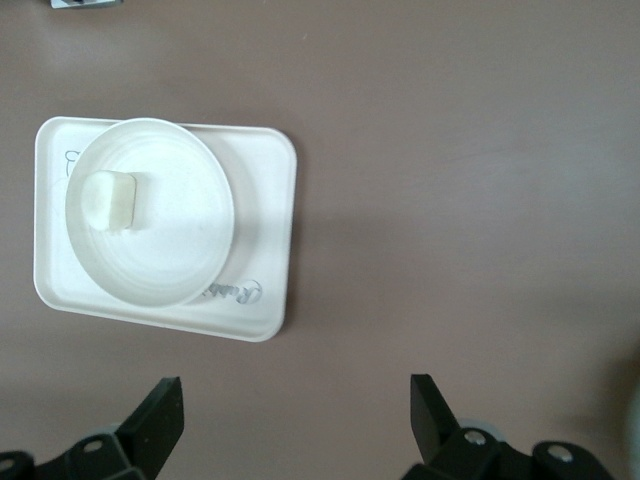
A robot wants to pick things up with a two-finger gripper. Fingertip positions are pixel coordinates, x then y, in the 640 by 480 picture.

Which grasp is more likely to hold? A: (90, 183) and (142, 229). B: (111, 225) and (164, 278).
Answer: A

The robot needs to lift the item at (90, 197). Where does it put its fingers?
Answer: [[107, 233], [128, 163]]

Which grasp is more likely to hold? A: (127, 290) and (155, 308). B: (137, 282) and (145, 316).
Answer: B

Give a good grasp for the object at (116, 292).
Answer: [[127, 309], [133, 283]]

